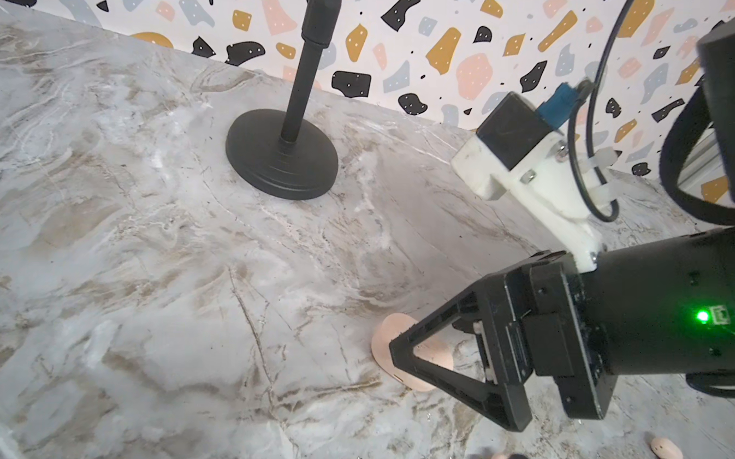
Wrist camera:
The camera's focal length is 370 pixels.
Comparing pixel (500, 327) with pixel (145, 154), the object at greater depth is pixel (145, 154).
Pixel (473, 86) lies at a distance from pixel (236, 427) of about 54.6 centimeters.
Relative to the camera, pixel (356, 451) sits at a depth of 22.2 centimeters.
